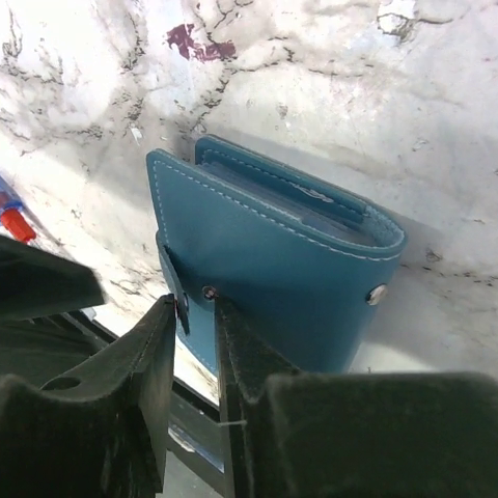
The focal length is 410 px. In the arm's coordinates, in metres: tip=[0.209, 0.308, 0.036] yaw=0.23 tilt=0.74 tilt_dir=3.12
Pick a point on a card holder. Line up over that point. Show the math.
Card holder: pixel (255, 232)
Where the gripper would land: (205, 297)
Error right in the picture ≈ 0.021 m
Error up in the picture ≈ 0.041 m
Picture right, in the arm's axes = (cos(yaw), sin(yaw)) = (cos(0.23), sin(0.23)) = (0.974, 0.228)
Picture up, in the arm's axes = (-sin(yaw), cos(yaw)) = (-0.228, 0.974)
Move = error right × picture right + error up × picture up = 0.021 × (0.974, 0.228) + 0.041 × (-0.228, 0.974) = (0.011, 0.045) m
New position = tip + move = (0.209, 0.308) + (0.011, 0.045) = (0.220, 0.353) m
Distance to move = √(0.011² + 0.045²) = 0.046 m
Lined up before the move (within 0.02 m)? 0.046 ≥ 0.02, so no
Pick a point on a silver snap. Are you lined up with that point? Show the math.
Silver snap: pixel (380, 291)
Where the gripper would land: (205, 297)
Error right in the picture ≈ 0.056 m
Error up in the picture ≈ 0.037 m
Picture right, in the arm's axes = (cos(yaw), sin(yaw)) = (cos(0.23), sin(0.23)) = (0.974, 0.228)
Picture up, in the arm's axes = (-sin(yaw), cos(yaw)) = (-0.228, 0.974)
Move = error right × picture right + error up × picture up = 0.056 × (0.974, 0.228) + 0.037 × (-0.228, 0.974) = (0.046, 0.049) m
New position = tip + move = (0.209, 0.308) + (0.046, 0.049) = (0.255, 0.357) m
Distance to move = √(0.046² + 0.049²) = 0.067 m
Lined up (within 0.02 m)? 0.067 ≥ 0.02, so no
